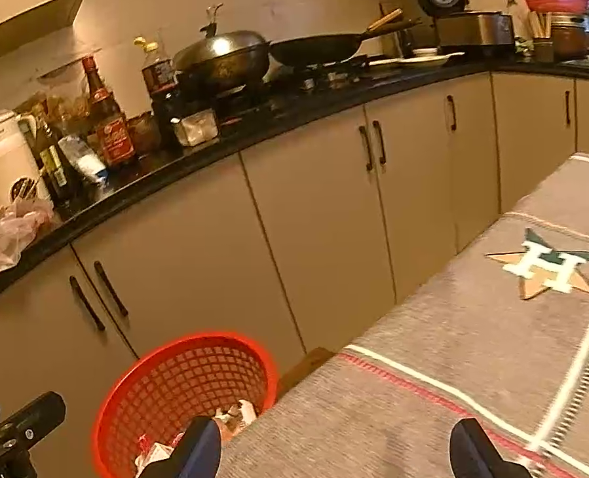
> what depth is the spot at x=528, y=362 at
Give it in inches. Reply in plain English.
The spot at x=528, y=362 has a depth from the camera of 8.4 inches.
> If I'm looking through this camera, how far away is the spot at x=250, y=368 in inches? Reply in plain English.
Relative to the camera, the spot at x=250, y=368 sits at a depth of 16.4 inches.
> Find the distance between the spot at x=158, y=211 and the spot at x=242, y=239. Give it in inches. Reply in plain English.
Going straight from the spot at x=158, y=211 to the spot at x=242, y=239 covers 8.3 inches.
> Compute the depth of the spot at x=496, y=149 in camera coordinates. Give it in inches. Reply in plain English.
The estimated depth of the spot at x=496, y=149 from the camera is 60.2 inches.
